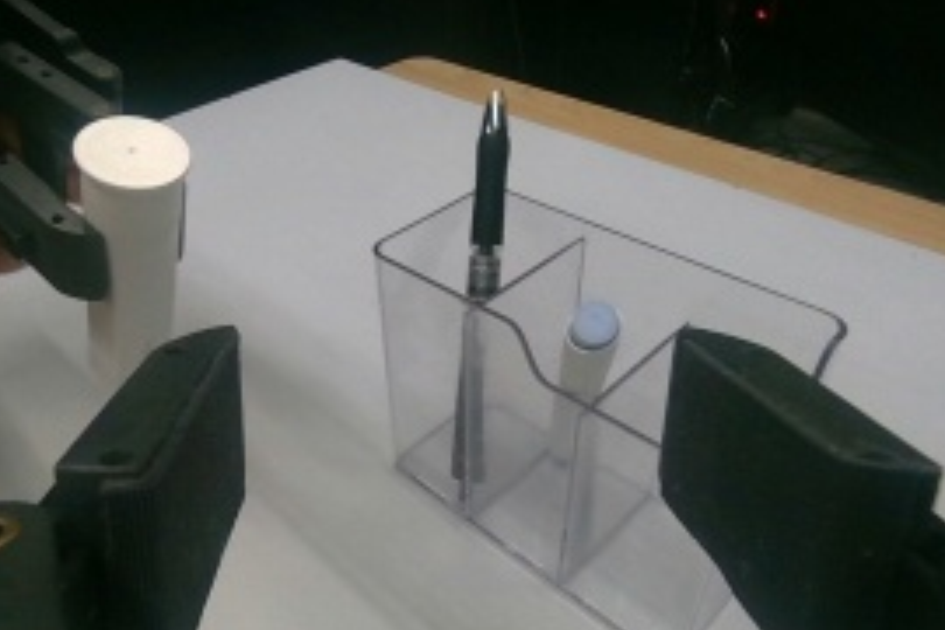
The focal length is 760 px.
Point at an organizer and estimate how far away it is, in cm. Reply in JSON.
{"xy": [558, 491], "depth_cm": 23.0}
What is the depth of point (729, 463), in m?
0.09
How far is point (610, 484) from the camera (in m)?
0.21
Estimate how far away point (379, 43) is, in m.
1.40
